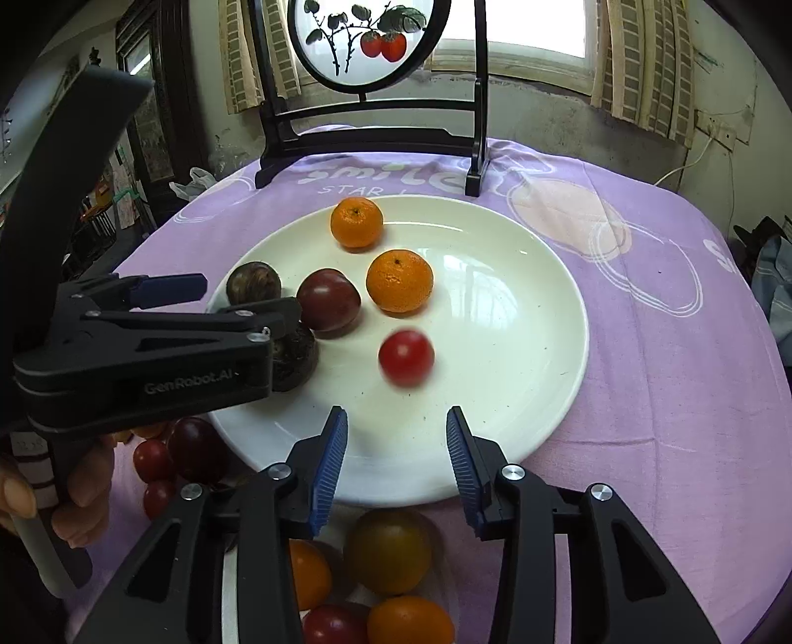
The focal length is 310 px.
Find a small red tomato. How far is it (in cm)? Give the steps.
Pixel: (406, 358)
Edges: (398, 331), (416, 386)
Apparent size = sqrt((416 - 398)^2 + (386 - 331)^2) = 58 px
Real size ≈ 3.2 cm
Distance = focal length * real size / apparent size = 310 * 3.2 / 58 = 17.1 cm
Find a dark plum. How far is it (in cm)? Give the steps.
Pixel: (328, 300)
Edges: (304, 280), (349, 325)
Apparent size = sqrt((349 - 304)^2 + (325 - 280)^2) = 64 px
Real size ≈ 4.0 cm
Distance = focal length * real size / apparent size = 310 * 4.0 / 64 = 19.4 cm
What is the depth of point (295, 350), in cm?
16.6
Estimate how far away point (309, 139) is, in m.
0.414
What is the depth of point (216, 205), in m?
0.379
